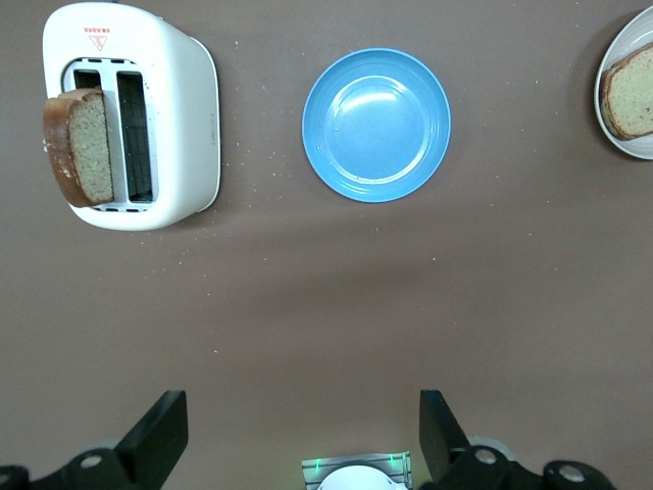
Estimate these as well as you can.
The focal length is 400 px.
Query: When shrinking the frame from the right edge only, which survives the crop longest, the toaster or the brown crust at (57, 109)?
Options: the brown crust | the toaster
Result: the brown crust
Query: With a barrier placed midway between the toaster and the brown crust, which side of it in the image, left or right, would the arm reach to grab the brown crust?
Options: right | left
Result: left
